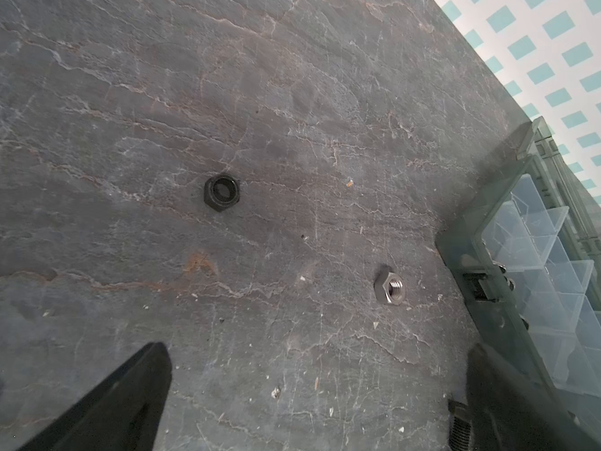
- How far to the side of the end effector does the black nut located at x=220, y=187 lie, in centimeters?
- It comes to 6.0 cm to the left.
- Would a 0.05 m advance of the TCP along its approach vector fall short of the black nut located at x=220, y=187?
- yes
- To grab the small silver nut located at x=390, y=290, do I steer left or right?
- Right.
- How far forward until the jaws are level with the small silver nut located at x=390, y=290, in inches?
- It's 5.2 in.
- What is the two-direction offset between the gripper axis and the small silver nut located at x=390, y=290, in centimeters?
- You'd move 6.8 cm to the right and 10.0 cm down.
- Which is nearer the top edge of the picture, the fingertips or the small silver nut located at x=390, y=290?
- The small silver nut located at x=390, y=290 is closer to the top edge than the fingertips.
